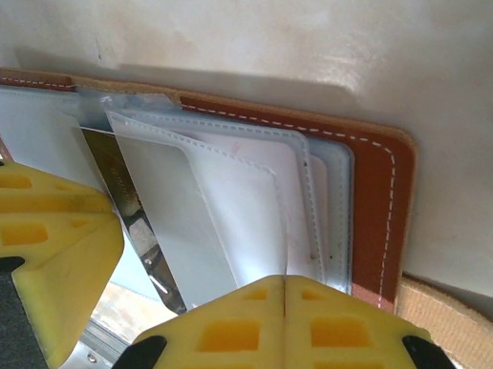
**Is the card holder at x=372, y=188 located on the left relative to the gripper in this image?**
no

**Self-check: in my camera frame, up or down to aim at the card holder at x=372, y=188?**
up

